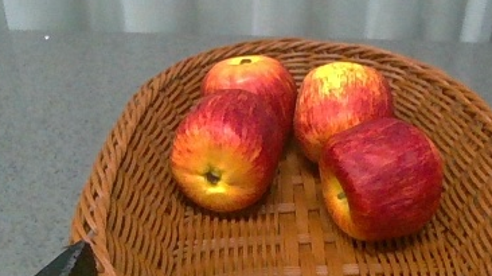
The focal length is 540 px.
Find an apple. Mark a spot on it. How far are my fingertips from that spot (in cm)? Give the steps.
Where the fingertips would meet: at (308, 250), depth ~ 10.2 cm
Apple: at (379, 166), depth ~ 28.4 cm
Forward = object depth - fingertip depth = 28.4 - 10.2 = 18.2 cm
Right of the fingertips ~ 5.3 cm
Down from the fingertips ~ -0.6 cm
Straight-line distance = sqrt(forward**2 + right**2 + down**2) = sqrt(18.2**2 + 5.3**2 + (-0.6)**2) = 19.0 cm
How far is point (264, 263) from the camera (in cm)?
30.4
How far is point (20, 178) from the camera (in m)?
0.390
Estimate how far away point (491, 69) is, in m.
0.594
